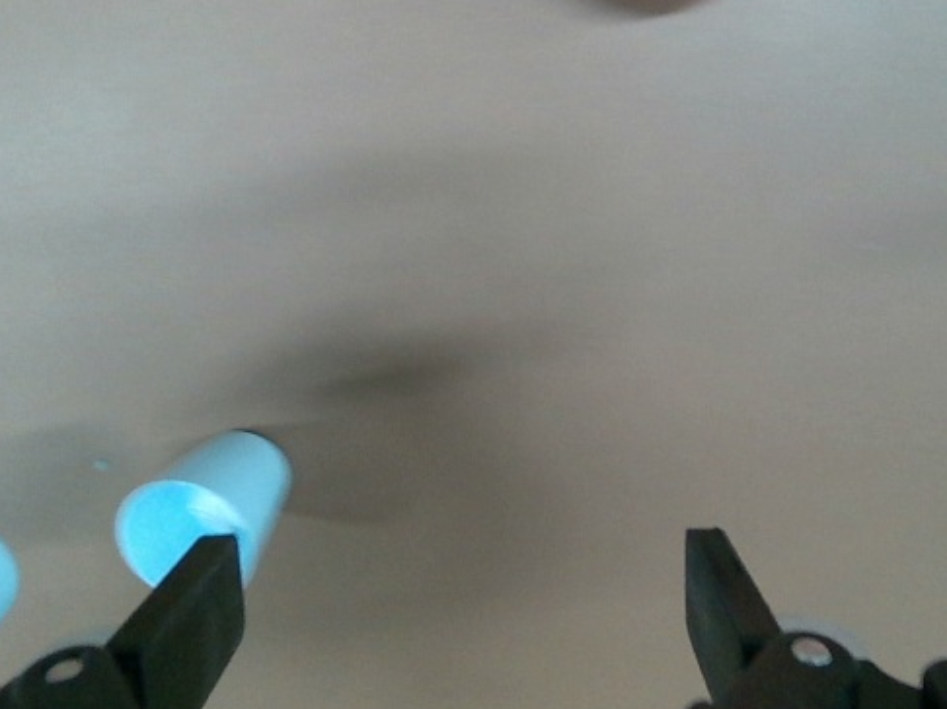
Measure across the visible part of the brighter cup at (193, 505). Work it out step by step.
Physical size ≈ 7.4 cm
Edge pixels: (144, 485), (268, 536)
Size in the image = sqrt((268 - 144)^2 + (536 - 485)^2) = 134 px
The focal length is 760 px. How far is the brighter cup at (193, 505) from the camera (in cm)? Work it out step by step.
Distance from the camera = focal length * physical size / size in the image = 760 * 7.4 / 134 = 42.0 cm
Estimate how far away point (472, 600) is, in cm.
51.2
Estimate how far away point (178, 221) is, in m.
0.459
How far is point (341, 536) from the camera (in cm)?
50.8
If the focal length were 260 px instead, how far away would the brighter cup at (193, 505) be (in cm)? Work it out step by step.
Distance from the camera = focal length * physical size / size in the image = 260 * 7.4 / 134 = 14.4 cm
